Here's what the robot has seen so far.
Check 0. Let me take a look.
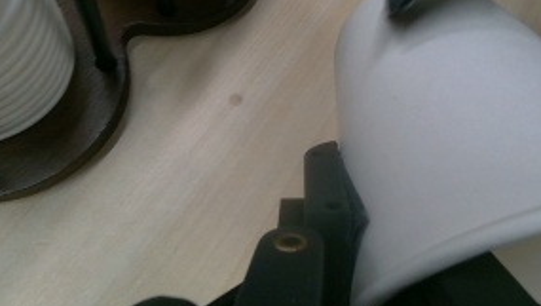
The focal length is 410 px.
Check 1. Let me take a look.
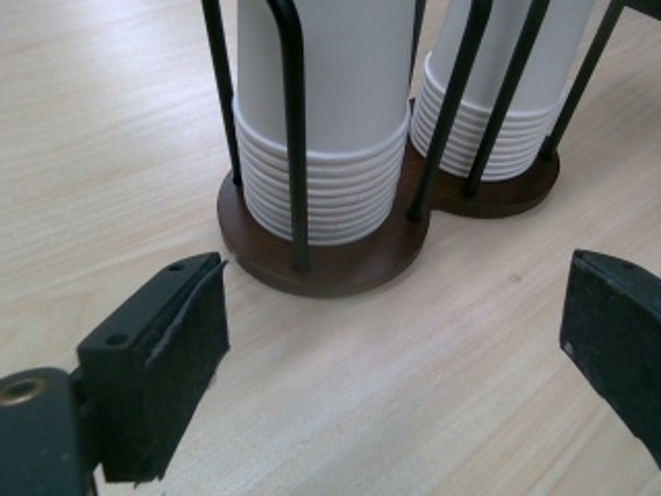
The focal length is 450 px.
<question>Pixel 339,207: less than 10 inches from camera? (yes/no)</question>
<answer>Yes.</answer>
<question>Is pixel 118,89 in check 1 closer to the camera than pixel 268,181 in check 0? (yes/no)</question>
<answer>No.</answer>
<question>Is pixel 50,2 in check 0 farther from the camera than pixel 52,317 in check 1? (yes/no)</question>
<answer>No.</answer>
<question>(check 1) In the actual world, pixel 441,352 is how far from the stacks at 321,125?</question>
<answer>Approximately 4.2 inches.</answer>
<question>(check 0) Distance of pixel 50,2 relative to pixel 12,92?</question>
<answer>Approximately 1.4 inches.</answer>
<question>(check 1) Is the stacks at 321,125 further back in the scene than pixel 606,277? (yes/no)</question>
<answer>Yes.</answer>
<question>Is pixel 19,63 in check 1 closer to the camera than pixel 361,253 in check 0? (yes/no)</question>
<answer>No.</answer>
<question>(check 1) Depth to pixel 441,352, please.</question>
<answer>Approximately 7.5 inches.</answer>
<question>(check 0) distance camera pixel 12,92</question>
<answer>Approximately 5.8 inches.</answer>
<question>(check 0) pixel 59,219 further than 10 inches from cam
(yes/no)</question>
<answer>No.</answer>
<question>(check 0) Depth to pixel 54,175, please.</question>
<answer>Approximately 6.7 inches.</answer>
